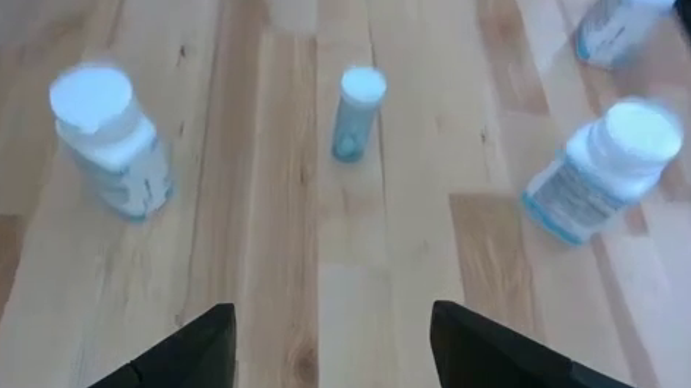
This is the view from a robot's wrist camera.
Operator: If the image were cropped to keep only x >= width / 2, would the white bottle at pixel (602, 173) be cut out?
[a] no [b] yes
Robot: a
Operator: On a mirror-reversed display of this view, which side of the small bottle at pixel (104, 126) would the white bottle at pixel (602, 173) show up on, left or right?
[a] left [b] right
Robot: a
Operator: If a plate must go to the right of both the white cap at pixel (362, 81) and the small bottle at pixel (104, 126) in the image, which one must it go beside, the small bottle at pixel (104, 126) or the white cap at pixel (362, 81)?
[a] the small bottle [b] the white cap
Robot: b
